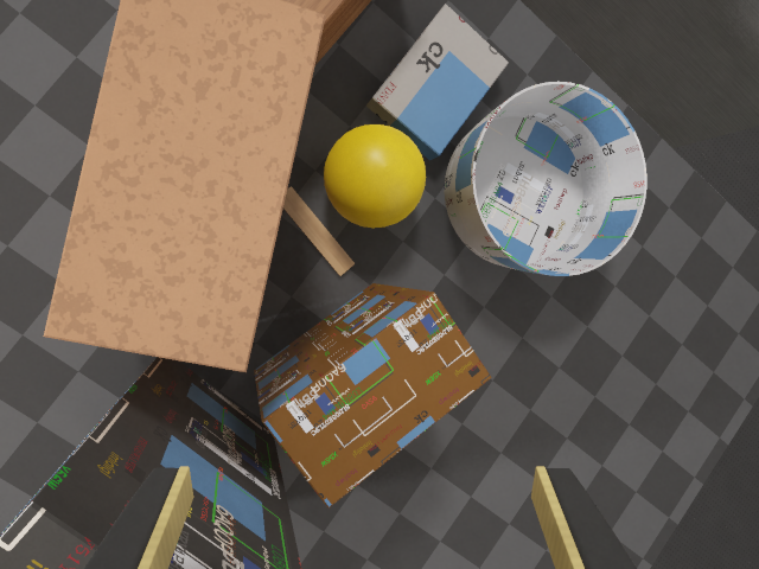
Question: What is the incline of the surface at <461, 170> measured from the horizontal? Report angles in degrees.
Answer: 86

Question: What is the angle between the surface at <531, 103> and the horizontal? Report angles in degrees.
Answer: 85

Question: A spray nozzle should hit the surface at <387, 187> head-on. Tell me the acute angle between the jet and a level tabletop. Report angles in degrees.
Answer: 70

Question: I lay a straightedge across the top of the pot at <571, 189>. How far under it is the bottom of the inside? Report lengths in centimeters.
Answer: 6.5

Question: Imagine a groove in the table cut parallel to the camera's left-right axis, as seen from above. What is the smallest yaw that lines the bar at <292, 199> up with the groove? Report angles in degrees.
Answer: 50

